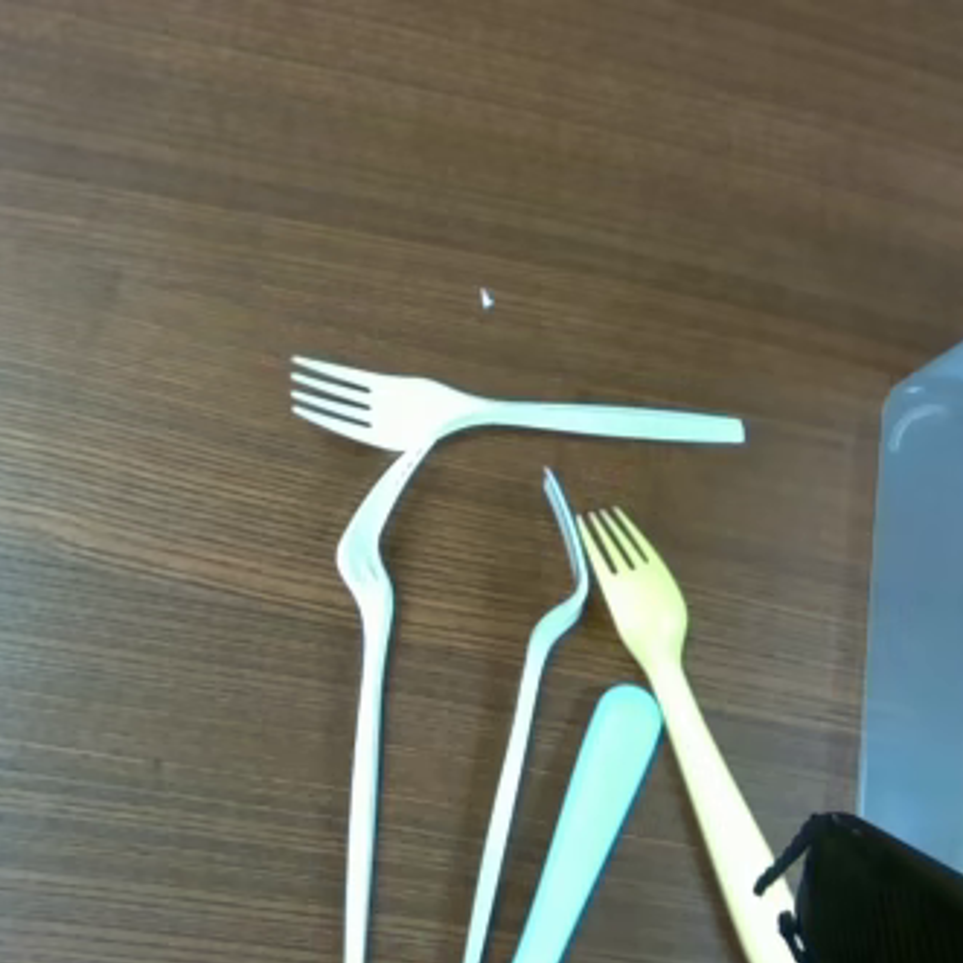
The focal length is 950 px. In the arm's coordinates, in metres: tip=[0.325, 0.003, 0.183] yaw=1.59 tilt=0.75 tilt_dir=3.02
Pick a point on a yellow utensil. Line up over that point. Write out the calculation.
Yellow utensil: pixel (635, 580)
Spot straight below the gripper: (263, 817)
Error right in the image ≈ 0.121 m
Error up in the image ≈ 0.077 m
Image right, in the arm's axes = (cos(yaw), sin(yaw)) = (cos(1.59), sin(1.59)) = (-0.019, 1.000)
Image up, in the arm's axes = (-sin(yaw), cos(yaw)) = (-1.000, -0.019)
Move = error right × image right + error up × image up = 0.121 × (-0.019, 1.000) + 0.077 × (-1.000, -0.019) = (-0.079, 0.120) m
Goal = tip + move = (0.325, 0.003) + (-0.079, 0.120) = (0.246, 0.123) m
Length of the move = √((-0.079)² + 0.120²) = 0.144 m
Lined up before moving (within 0.02 m)? 0.144 ≥ 0.02, so no
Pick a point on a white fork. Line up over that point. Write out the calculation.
White fork: pixel (391, 411)
Spot straight below the gripper: (263, 817)
Error right in the image ≈ 0.039 m
Error up in the image ≈ 0.133 m
Image right, in the arm's axes = (cos(yaw), sin(yaw)) = (cos(1.59), sin(1.59)) = (-0.019, 1.000)
Image up, in the arm's axes = (-sin(yaw), cos(yaw)) = (-1.000, -0.019)
Move = error right × image right + error up × image up = 0.039 × (-0.019, 1.000) + 0.133 × (-1.000, -0.019) = (-0.134, 0.036) m
Goal = tip + move = (0.325, 0.003) + (-0.134, 0.036) = (0.191, 0.039) m
Length of the move = √((-0.134)² + 0.036²) = 0.139 m
Lined up before moving (within 0.02 m)? 0.139 ≥ 0.02, so no
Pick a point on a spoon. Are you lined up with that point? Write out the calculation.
Spoon: pixel (624, 728)
Spot straight below the gripper: (263, 817)
Error right in the image ≈ 0.115 m
Error up in the image ≈ 0.028 m
Image right, in the arm's axes = (cos(yaw), sin(yaw)) = (cos(1.59), sin(1.59)) = (-0.019, 1.000)
Image up, in the arm's axes = (-sin(yaw), cos(yaw)) = (-1.000, -0.019)
Move = error right × image right + error up × image up = 0.115 × (-0.019, 1.000) + 0.028 × (-1.000, -0.019) = (-0.030, 0.114) m
Goal = tip + move = (0.325, 0.003) + (-0.030, 0.114) = (0.295, 0.117) m
Length of the move = √((-0.030)² + 0.114²) = 0.118 m
Lined up (within 0.02 m)? 0.118 ≥ 0.02, so no
